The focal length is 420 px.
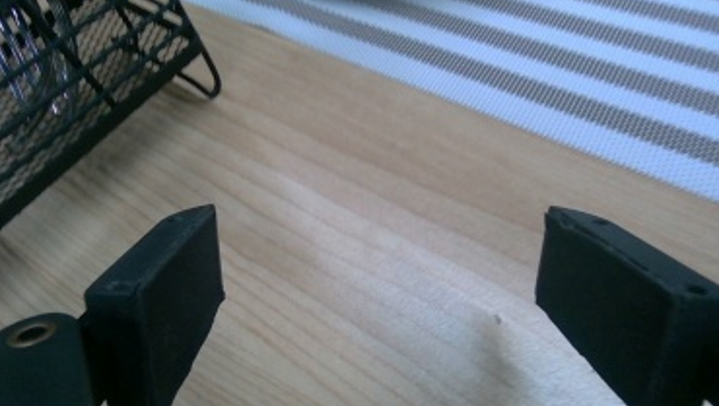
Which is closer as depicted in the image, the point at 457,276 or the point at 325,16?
the point at 457,276

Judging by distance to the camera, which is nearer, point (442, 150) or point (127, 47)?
point (442, 150)

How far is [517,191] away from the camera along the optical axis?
15.4 centimetres

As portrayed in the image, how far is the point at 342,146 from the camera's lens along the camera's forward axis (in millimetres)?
171

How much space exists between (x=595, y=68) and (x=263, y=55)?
0.483ft

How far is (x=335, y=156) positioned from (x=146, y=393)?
0.390 feet

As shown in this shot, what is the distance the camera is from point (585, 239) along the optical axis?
81mm

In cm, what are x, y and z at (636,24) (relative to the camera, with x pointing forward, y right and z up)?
(18.9, 12.1, 7.8)

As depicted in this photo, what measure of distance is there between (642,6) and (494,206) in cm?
12.6

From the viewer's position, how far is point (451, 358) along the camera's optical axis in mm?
129

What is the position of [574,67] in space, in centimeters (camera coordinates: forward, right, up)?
(18.1, 9.0, 5.7)

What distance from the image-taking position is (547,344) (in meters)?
0.129

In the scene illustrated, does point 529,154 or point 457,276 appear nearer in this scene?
point 457,276

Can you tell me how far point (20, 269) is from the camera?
0.157m

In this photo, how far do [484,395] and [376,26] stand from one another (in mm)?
165

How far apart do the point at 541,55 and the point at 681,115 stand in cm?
5.7

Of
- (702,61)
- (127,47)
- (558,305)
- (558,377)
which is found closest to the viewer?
(558,305)

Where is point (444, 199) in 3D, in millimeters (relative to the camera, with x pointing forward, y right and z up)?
(156, 31, 1)

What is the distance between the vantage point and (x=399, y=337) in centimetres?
13.3

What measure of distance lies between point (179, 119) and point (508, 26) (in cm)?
15.5

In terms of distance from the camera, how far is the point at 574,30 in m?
0.191

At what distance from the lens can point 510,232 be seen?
14.7 centimetres

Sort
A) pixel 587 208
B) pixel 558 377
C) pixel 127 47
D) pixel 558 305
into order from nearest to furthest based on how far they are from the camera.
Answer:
pixel 558 305 → pixel 558 377 → pixel 587 208 → pixel 127 47
